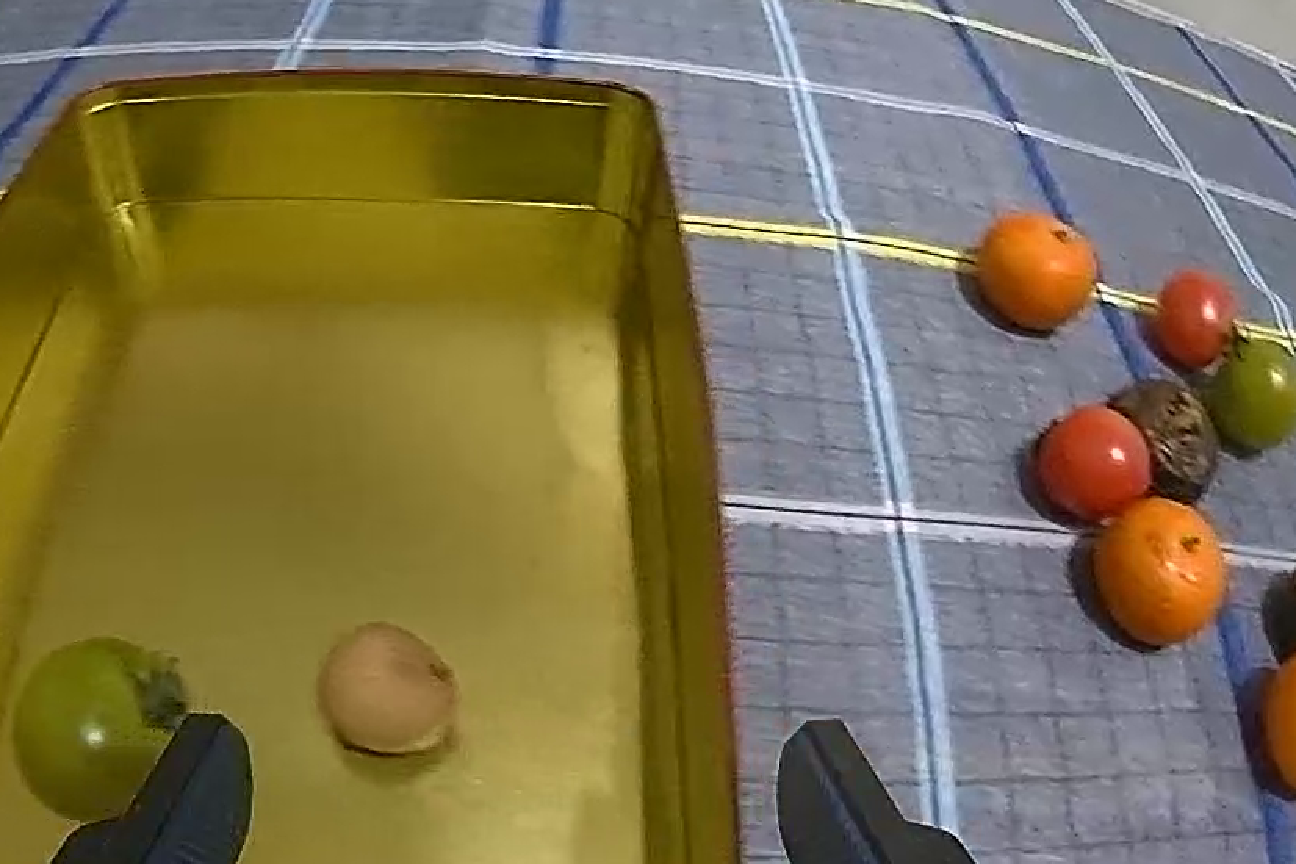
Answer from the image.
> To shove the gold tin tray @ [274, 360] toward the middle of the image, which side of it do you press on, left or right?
left
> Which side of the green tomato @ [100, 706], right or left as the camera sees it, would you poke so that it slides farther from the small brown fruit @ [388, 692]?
right
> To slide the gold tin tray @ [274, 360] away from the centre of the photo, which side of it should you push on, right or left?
right
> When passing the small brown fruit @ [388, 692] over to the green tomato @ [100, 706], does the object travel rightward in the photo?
no
